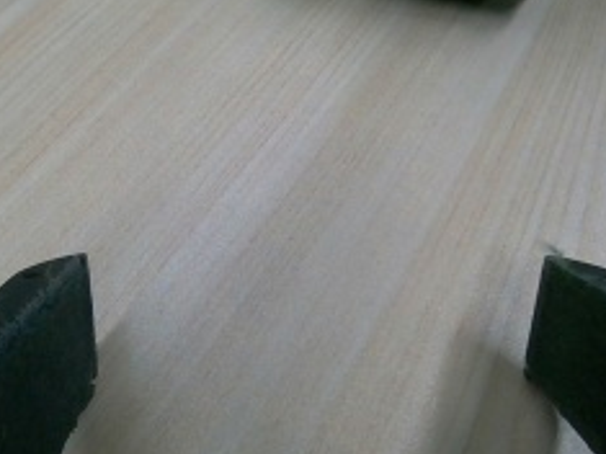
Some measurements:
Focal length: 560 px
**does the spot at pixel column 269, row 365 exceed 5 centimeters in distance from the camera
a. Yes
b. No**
a. Yes

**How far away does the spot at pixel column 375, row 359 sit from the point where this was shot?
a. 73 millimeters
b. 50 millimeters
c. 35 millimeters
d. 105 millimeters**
d. 105 millimeters

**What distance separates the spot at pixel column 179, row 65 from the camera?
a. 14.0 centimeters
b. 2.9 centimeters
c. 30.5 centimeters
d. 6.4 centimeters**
a. 14.0 centimeters

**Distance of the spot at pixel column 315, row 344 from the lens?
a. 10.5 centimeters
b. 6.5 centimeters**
a. 10.5 centimeters

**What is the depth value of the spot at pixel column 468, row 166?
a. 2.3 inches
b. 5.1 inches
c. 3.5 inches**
b. 5.1 inches

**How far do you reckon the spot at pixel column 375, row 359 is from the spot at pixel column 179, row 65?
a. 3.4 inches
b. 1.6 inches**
a. 3.4 inches

